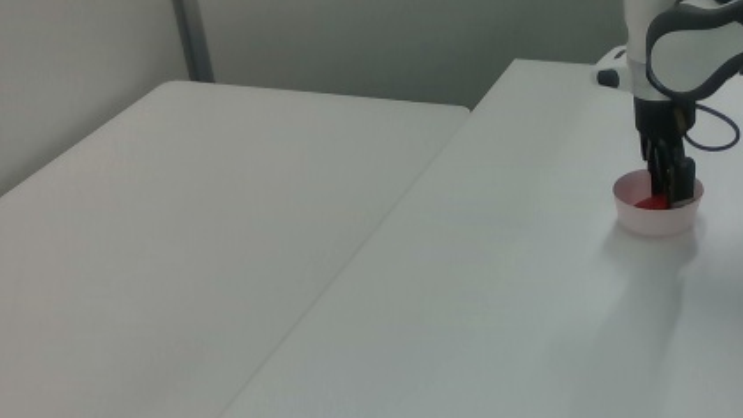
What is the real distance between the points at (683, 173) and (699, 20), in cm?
25.2
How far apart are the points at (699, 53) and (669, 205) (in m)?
0.300
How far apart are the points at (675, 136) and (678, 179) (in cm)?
5.1
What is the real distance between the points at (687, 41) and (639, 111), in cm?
21.2
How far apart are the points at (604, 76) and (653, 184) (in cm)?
18.6
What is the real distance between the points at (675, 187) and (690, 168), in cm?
3.2
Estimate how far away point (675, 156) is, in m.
1.323
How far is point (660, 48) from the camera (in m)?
1.126
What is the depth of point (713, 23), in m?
1.086
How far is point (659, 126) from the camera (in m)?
1.305
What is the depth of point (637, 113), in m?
1.322
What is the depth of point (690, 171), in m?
1.314
